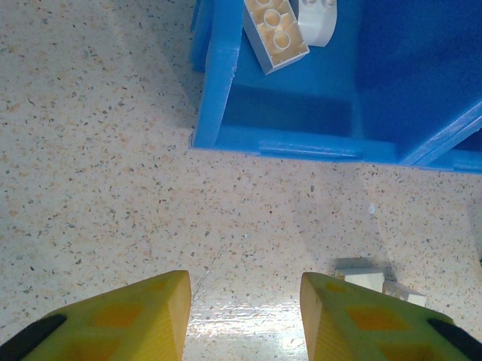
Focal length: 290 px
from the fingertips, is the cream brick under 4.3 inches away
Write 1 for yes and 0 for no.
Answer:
0
